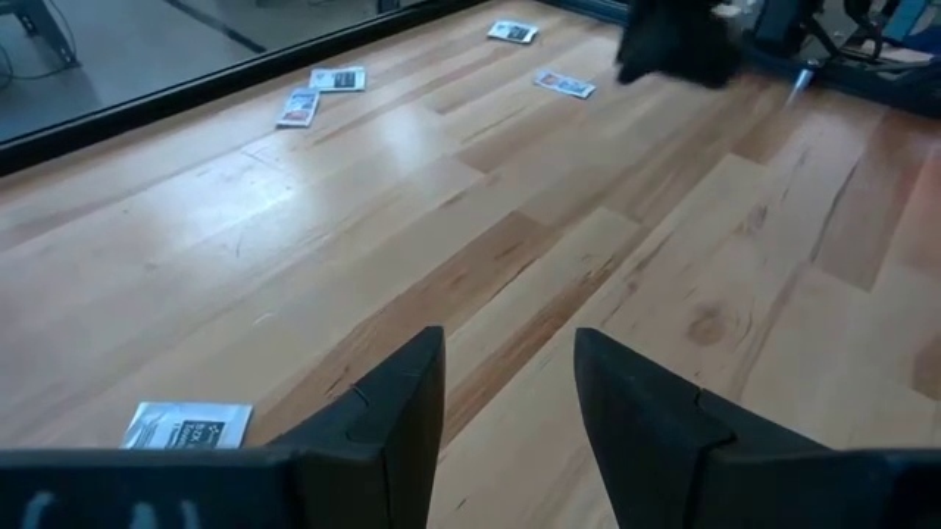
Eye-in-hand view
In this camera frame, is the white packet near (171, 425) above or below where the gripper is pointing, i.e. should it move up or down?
down

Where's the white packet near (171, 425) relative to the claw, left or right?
left

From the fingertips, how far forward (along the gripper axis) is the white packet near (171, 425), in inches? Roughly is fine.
4

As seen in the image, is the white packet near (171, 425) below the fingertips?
yes

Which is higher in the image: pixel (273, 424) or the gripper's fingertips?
the gripper's fingertips

